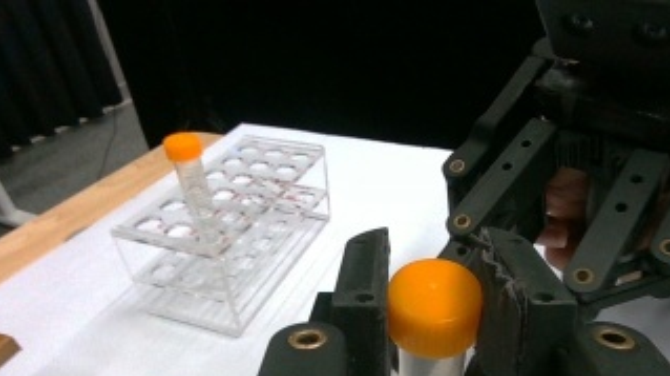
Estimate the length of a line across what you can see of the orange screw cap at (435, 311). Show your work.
True size: about 2.1 cm
Opposite edges: (435, 259), (435, 358)
Size in the image = 358 - 259 = 99 px
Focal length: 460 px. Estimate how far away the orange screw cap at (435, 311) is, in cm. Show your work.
Distance = focal length * true size / size in the image = 460 * 2.1 / 99 = 9.8 cm
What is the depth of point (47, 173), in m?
1.832
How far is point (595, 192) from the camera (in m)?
0.172
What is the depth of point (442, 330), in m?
0.085
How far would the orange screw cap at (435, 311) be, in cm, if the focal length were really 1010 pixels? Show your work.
Distance = focal length * true size / size in the image = 1010 * 2.1 / 99 = 21.4 cm
